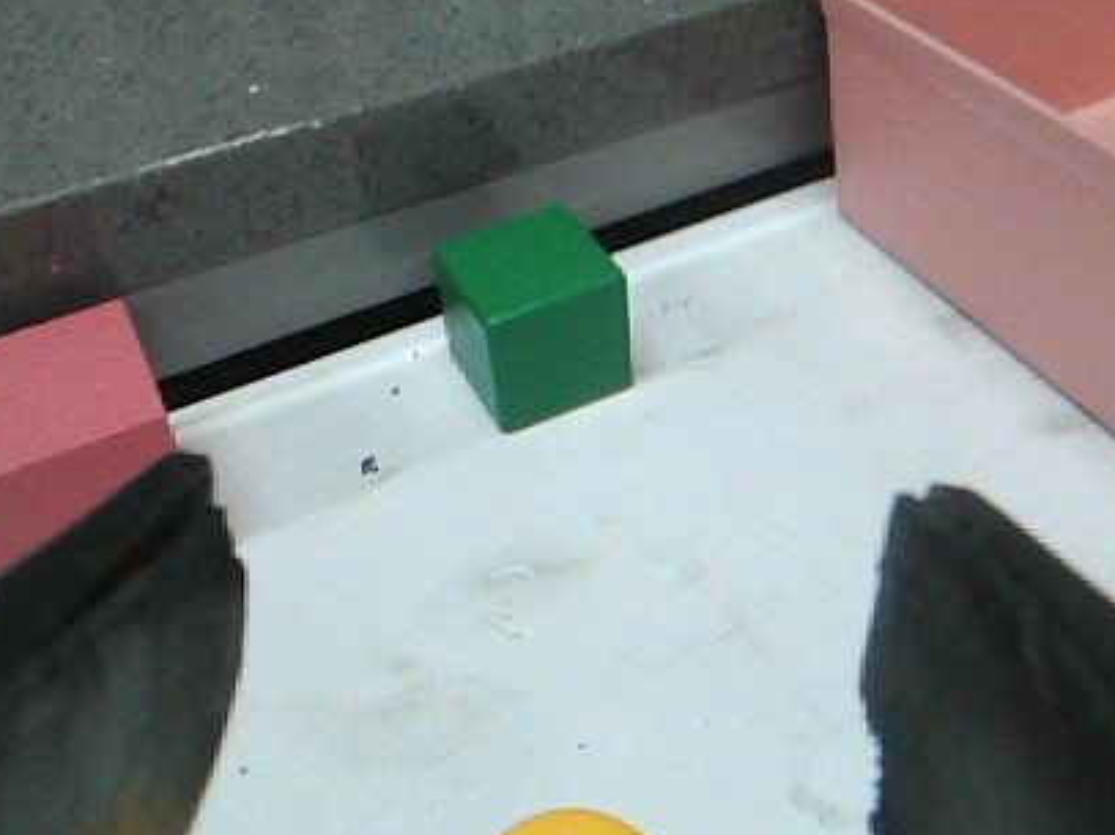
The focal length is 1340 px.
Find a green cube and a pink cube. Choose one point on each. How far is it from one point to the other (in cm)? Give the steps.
Green cube: at (532, 291), depth ≈ 41.9 cm
Pink cube: at (45, 414), depth ≈ 37.3 cm
Difference in the image plane ≈ 13.7 cm
Depth difference = 41.9 - 37.3 = 4.6 cm
Straight-line distance = √(difference in the image plane² + depth difference²) = √(13.7² + 4.6²) = 14.5 cm
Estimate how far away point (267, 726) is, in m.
0.359
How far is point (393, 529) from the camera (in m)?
0.411
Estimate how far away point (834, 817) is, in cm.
32.5
